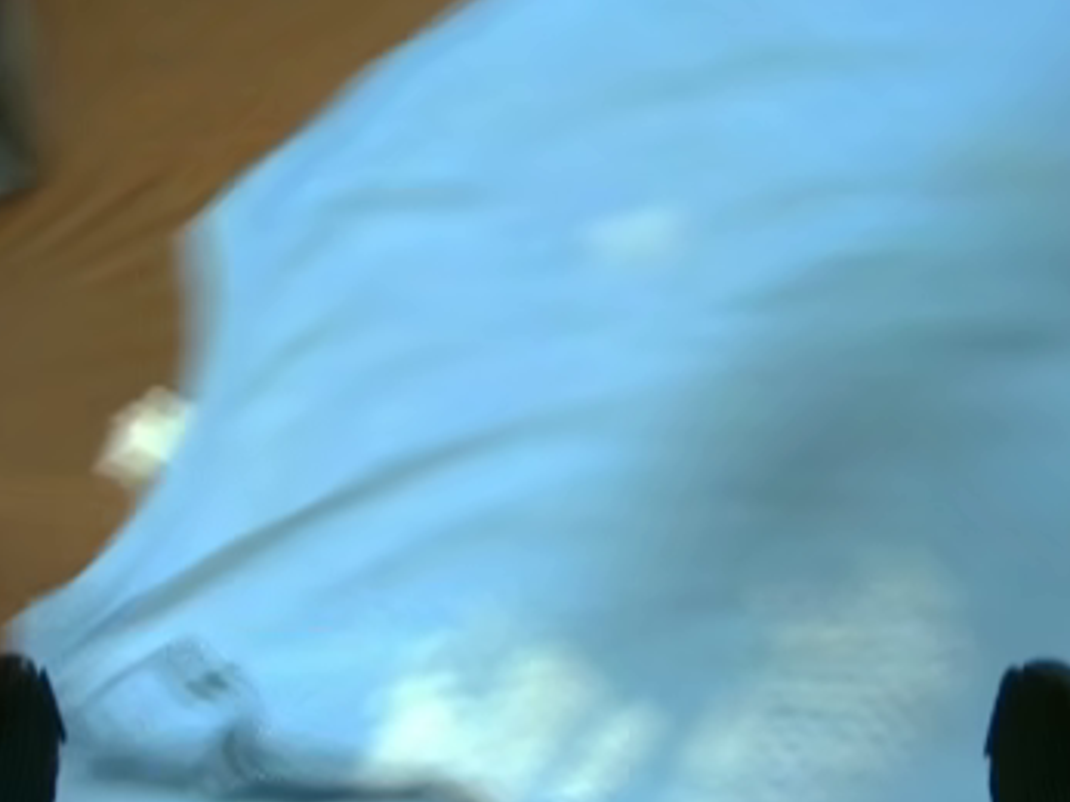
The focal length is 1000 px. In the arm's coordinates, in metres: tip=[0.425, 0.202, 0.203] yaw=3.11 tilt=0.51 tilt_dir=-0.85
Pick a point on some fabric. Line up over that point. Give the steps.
Fabric: pixel (787, 374)
Where the gripper would land: (782, 423)
Error right in the picture ≈ 0.002 m
Error up in the picture ≈ 0.015 m
Picture right, in the arm's axes = (cos(yaw), sin(yaw)) = (cos(3.11), sin(3.11)) = (-1.000, 0.032)
Picture up, in the arm's axes = (-sin(yaw), cos(yaw)) = (-0.032, -1.000)
Move = error right * picture right + error up * picture up = 0.002 * (-1.000, 0.032) + 0.015 * (-0.032, -1.000) = (-0.002, -0.015) m
Target = tip + move = (0.425, 0.202) + (-0.002, -0.015) = (0.423, 0.187) m
Distance to move = sqrt((-0.002)^2 + (-0.015)^2) = 0.015 m
Lined up before moving (within 0.02 m)? 0.015 < 0.02, so yes
